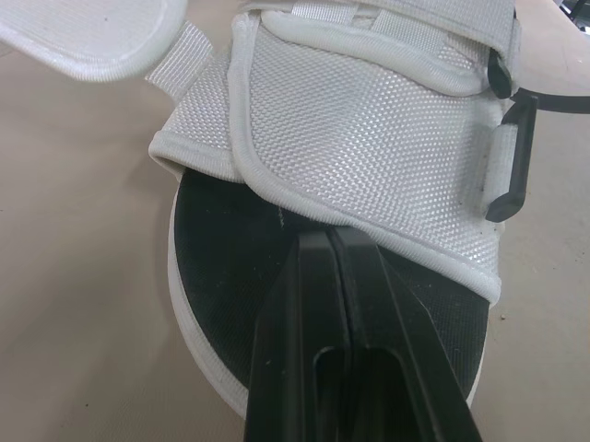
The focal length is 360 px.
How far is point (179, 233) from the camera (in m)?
0.104
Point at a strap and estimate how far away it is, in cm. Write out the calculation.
Location: (185, 60)
Edge pixels: (162, 89), (203, 33)
Size in pixels = √((203 - 162)² + (89 - 33)²) = 69 px
Actual size ≈ 2.1 cm
Depth = focal length × actual size / size in pixels = 360 × 2.1 / 69 = 11.0 cm
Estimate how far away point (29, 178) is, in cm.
13.0
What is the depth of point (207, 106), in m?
0.111
